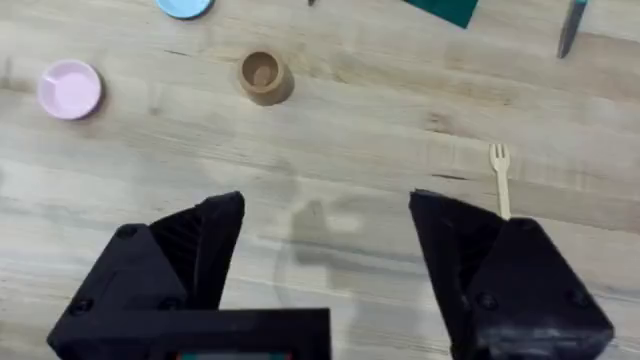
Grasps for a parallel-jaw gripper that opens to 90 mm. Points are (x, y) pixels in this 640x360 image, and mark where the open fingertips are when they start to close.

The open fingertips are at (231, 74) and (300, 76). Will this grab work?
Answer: Yes

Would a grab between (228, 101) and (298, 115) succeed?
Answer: No

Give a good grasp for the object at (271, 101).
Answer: [[234, 88], [294, 71]]

